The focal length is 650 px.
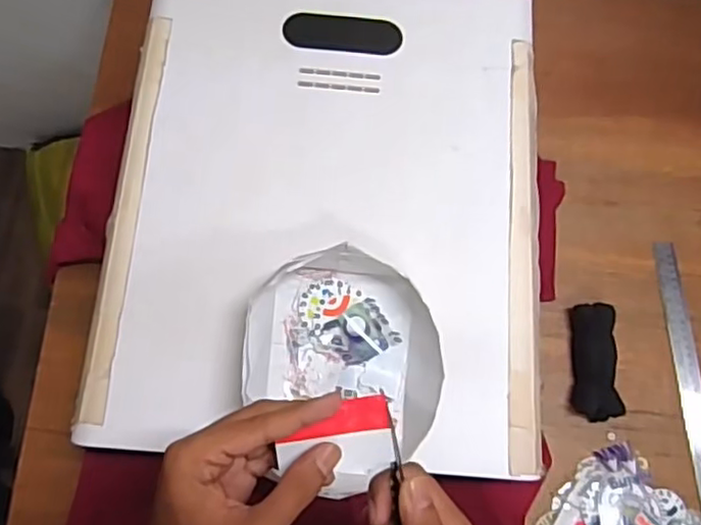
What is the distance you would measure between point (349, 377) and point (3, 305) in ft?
4.363

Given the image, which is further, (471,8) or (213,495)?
(471,8)

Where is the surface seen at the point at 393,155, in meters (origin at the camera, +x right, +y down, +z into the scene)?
(0.042, -0.106, 0.643)

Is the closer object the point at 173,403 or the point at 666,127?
the point at 173,403

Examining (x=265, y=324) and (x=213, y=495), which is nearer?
(x=213, y=495)

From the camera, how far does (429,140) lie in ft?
2.120

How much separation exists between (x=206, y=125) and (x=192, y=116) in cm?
1.7

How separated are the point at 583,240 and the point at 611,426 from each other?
22.1 cm

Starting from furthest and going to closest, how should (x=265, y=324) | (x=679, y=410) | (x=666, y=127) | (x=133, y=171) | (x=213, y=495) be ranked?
(x=666, y=127) → (x=679, y=410) → (x=133, y=171) → (x=265, y=324) → (x=213, y=495)

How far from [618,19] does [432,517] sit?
2.569ft

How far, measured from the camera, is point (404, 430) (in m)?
0.565

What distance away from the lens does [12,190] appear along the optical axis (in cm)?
159.9

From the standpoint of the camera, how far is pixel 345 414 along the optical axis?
38.7cm

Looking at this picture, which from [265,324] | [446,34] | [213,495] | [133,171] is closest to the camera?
[213,495]

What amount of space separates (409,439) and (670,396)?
1.237 ft

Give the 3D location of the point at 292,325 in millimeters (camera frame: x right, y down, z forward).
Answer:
(-51, 55, 576)

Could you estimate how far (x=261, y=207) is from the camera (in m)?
0.619

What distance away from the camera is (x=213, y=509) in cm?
35.5

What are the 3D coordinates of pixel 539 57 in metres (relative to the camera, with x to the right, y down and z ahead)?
(0.257, -0.279, 0.886)

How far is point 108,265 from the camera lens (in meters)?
0.590

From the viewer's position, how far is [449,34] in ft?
2.225

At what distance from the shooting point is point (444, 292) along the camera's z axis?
60.7cm

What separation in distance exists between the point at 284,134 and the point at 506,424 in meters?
0.342
